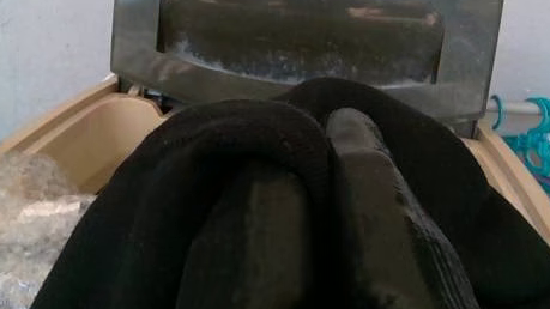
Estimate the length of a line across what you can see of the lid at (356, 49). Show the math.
True size ≈ 42.9 cm
Opposite edges: (114, 24), (492, 64)
Size in the image = √((492 − 114)² + (64 − 24)²) = 380 px
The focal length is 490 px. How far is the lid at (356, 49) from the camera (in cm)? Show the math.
Distance from the camera = focal length × true size / size in the image = 490 × 42.9 / 380 = 55.3 cm
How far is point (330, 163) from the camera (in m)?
0.072
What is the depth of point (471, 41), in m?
0.518
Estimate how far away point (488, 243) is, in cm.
11.7
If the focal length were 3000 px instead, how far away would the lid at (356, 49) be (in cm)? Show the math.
Distance from the camera = focal length × true size / size in the image = 3000 × 42.9 / 380 = 338.7 cm
